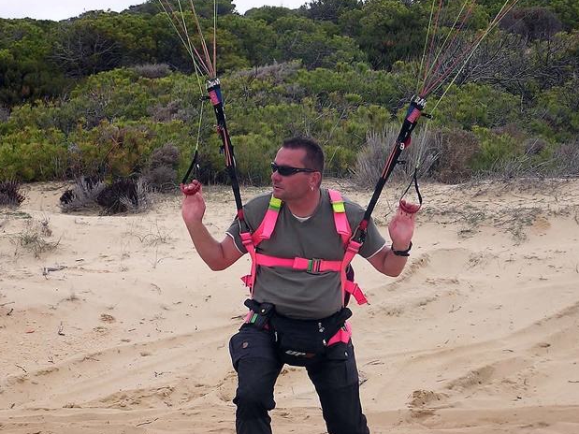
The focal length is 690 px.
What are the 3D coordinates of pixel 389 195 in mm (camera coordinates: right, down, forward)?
(1351, -284, 9317)

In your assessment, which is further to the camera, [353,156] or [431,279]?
[353,156]

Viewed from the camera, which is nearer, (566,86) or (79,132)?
(79,132)

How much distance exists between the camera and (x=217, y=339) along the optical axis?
5925 mm

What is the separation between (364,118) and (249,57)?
28.7 ft

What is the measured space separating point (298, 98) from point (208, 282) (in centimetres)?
898

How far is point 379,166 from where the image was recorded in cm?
995

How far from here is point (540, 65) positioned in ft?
52.0

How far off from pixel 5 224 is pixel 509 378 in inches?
231

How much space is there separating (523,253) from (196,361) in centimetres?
365

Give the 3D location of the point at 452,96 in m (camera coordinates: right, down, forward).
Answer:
(3.23, -2.38, 13.70)

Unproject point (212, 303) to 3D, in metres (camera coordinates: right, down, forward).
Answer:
(-0.74, 0.83, 6.61)

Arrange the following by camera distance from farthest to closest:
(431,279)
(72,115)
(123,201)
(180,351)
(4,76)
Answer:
1. (4,76)
2. (72,115)
3. (123,201)
4. (431,279)
5. (180,351)

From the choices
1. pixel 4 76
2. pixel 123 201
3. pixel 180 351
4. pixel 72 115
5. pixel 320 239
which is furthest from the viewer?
pixel 4 76

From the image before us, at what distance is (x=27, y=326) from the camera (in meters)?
5.99

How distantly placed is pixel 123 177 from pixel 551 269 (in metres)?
6.38

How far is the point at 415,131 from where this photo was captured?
39.1 feet

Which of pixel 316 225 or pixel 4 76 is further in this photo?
pixel 4 76

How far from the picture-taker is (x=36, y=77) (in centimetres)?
1795

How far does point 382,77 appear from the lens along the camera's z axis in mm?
15776

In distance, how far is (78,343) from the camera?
19.1 ft

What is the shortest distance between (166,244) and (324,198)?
4.73m

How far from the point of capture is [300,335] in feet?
10.6
